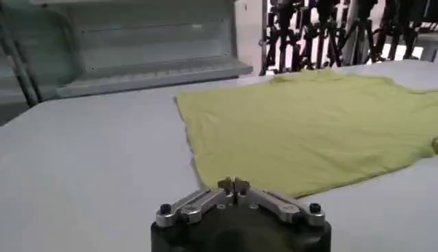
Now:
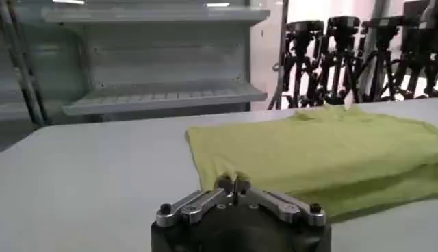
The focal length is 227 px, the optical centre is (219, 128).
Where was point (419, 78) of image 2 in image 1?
[399, 46]
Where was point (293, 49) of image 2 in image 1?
[277, 23]
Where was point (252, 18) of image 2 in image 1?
out of view
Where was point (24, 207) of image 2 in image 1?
[42, 156]
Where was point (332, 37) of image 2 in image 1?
[314, 8]
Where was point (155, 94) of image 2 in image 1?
[145, 73]
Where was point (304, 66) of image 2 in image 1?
[288, 39]
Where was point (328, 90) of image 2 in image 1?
[313, 61]
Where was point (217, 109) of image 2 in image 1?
hidden
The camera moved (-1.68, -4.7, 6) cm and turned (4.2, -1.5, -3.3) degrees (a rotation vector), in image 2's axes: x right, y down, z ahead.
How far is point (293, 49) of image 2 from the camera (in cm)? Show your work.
Match in image 1: (277, 23)
Lens distortion: small
With the camera's turn undone = (277, 23) rotated by (-4.2, 1.5, 3.3) degrees = (287, 45)
Shift in x = 287 - 293 = -6 px, too small to triangulate
Estimated depth ≈ 123.1 cm
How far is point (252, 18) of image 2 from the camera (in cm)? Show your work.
Match in image 1: out of view, so can't triangulate
Estimated depth ≈ 96.5 cm
